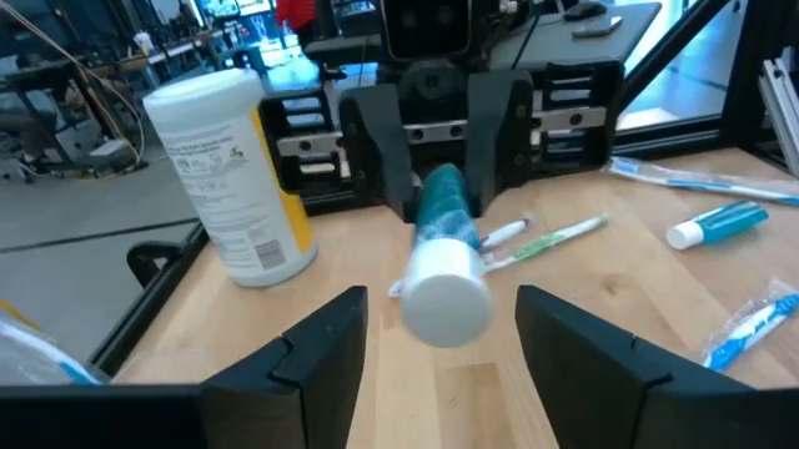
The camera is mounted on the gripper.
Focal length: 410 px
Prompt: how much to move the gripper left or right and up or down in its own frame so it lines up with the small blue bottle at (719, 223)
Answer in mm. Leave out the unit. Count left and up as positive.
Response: [-286, -68]

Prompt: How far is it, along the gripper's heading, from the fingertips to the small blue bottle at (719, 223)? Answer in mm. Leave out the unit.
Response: 259

